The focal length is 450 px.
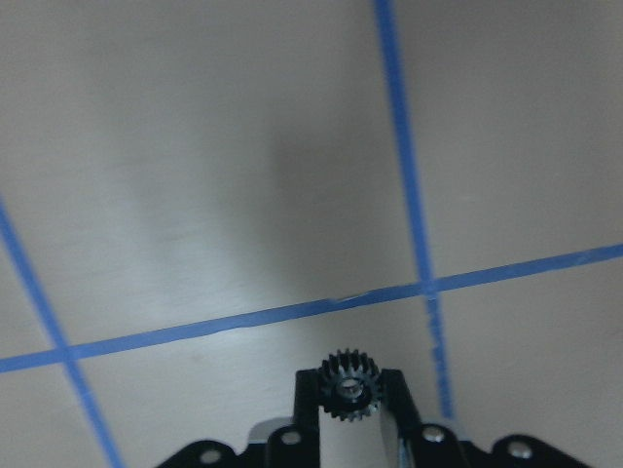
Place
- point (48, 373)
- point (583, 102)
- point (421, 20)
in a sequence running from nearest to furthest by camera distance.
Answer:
1. point (421, 20)
2. point (583, 102)
3. point (48, 373)

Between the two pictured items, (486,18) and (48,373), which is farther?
(48,373)

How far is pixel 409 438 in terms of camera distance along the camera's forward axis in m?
0.115

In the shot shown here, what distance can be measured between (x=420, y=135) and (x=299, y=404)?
0.594 feet

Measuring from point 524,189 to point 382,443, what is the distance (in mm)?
207

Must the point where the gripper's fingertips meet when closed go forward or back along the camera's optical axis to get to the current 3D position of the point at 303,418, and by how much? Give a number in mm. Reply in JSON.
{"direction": "back", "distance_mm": 36}

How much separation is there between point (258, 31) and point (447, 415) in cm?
28.7

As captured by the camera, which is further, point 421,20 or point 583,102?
point 583,102

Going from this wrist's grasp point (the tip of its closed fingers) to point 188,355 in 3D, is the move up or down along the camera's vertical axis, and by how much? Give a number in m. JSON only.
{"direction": "down", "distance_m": 0.021}

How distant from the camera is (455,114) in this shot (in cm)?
26.1

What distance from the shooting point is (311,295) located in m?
0.291

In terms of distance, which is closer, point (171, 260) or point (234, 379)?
point (171, 260)

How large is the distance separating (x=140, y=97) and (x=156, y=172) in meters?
0.041

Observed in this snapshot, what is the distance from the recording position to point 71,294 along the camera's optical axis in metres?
0.277

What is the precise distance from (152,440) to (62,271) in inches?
5.33

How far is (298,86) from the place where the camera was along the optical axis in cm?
24.9

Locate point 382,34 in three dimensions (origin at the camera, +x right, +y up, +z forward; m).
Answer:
(0.037, 0.108, 0.243)

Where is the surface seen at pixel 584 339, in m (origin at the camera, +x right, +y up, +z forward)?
(0.192, -0.074, 0.319)

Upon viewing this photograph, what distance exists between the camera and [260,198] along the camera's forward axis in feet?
0.876

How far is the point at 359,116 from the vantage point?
0.841ft

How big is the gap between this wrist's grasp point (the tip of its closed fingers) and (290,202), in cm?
13.6

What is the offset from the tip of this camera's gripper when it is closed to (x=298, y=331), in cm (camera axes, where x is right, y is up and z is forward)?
(-2.3, -0.6, 13.8)

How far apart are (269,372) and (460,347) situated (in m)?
0.133

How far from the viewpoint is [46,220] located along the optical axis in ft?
0.856

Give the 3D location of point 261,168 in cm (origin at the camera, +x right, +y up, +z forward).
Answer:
(-3.1, 3.9, 26.1)

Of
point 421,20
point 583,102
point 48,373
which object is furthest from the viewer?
point 48,373

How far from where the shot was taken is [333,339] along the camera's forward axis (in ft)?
0.992
